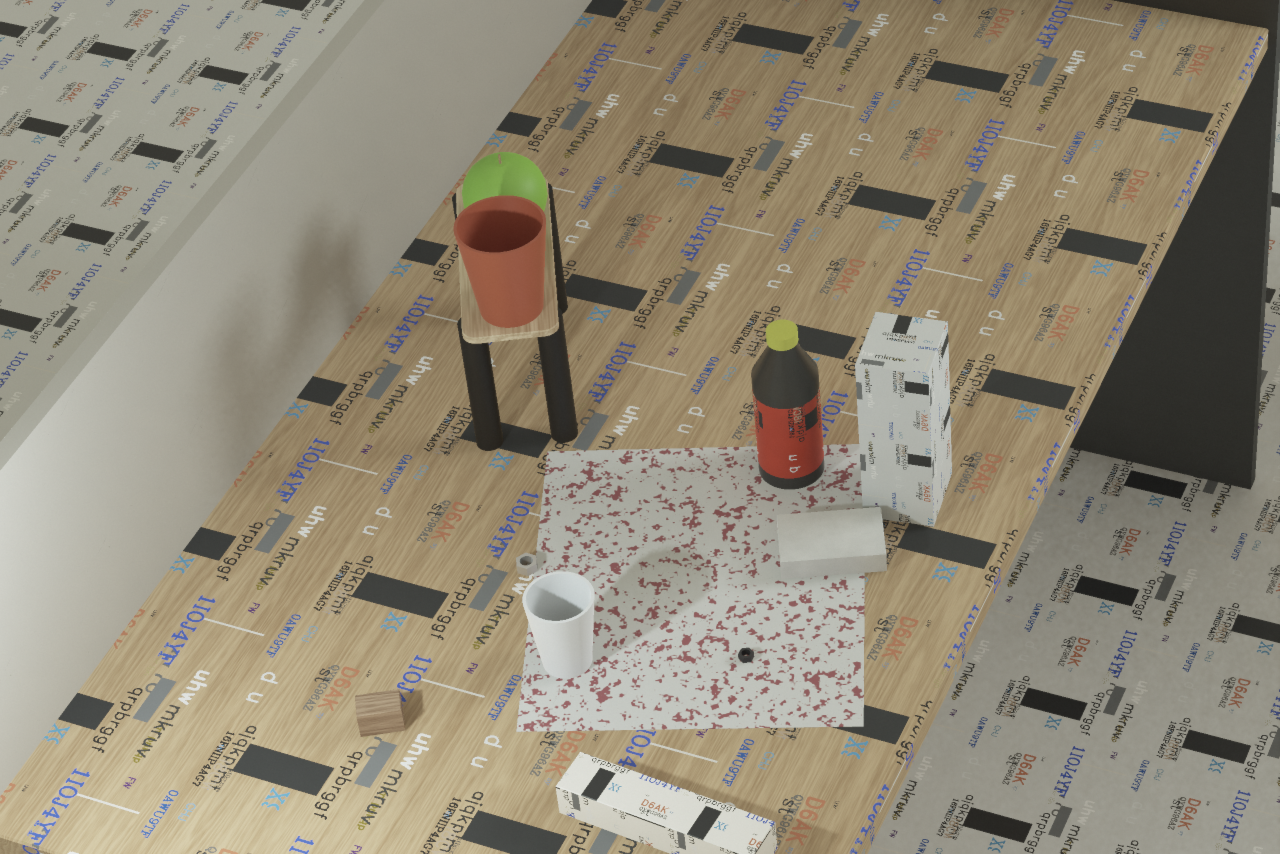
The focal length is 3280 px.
[INFO] nearest pick (the surface at [1191, 724], the nut located at [526, 560]): nut located at [526, 560]
[INFO] nearest pick (the surface at [471, 134], the block located at [379, 712]): block located at [379, 712]
[INFO] the surface at [585, 464] distance from lens (metres): 3.22
[INFO] distance between the surface at [1272, 10] and the nut located at [526, 560] (metres): 1.12
[INFO] sensor-to-box located at [904, 417] distance (metres): 3.03
[INFO] the surface at [295, 555] camera distance (metres): 3.16
